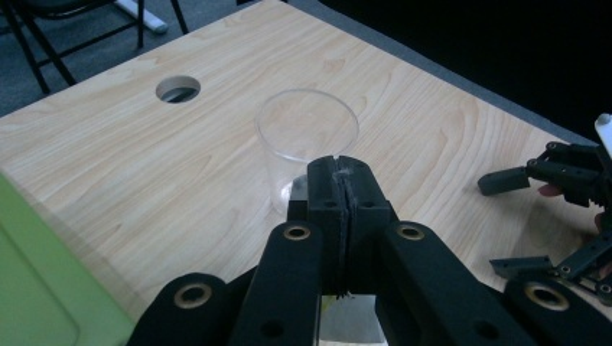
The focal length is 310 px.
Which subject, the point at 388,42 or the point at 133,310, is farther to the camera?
the point at 388,42

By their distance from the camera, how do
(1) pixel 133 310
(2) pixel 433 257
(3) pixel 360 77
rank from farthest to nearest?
1. (3) pixel 360 77
2. (1) pixel 133 310
3. (2) pixel 433 257

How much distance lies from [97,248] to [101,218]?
27 mm

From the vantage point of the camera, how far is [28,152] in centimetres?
29.4

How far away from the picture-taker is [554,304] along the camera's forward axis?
54 millimetres

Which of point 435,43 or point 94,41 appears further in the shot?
point 435,43

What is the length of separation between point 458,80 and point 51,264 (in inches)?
58.79

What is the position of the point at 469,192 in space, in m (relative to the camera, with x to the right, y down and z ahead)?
(0.162, 0.019, 0.310)

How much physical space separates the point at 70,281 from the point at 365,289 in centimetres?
10.0

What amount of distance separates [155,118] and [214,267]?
0.18m

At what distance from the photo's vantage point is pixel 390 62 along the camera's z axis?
434 mm

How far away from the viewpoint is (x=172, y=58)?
0.40 meters

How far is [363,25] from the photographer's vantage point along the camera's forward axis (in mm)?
1475

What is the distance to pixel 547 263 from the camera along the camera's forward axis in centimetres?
22.5

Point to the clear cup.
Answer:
[306,143]

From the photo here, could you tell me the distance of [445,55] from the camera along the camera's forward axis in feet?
4.39

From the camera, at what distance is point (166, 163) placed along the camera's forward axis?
299mm

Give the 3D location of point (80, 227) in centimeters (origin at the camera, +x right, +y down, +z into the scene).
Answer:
(-18.5, 4.4, 25.5)
